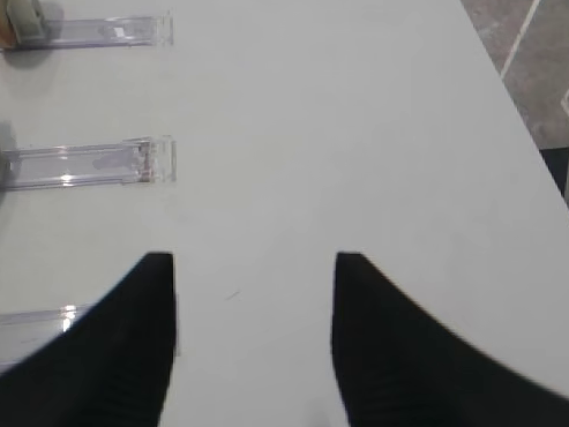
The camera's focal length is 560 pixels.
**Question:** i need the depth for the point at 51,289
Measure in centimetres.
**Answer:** It's roughly 34 centimetres from the lens.

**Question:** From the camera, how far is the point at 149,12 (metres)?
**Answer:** 0.50 metres or so.

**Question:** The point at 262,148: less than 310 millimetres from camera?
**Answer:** No

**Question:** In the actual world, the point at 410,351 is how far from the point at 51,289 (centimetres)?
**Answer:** I get 31 centimetres.

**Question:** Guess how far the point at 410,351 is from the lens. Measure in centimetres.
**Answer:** Roughly 8 centimetres.

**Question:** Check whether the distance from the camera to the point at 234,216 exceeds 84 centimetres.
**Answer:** No

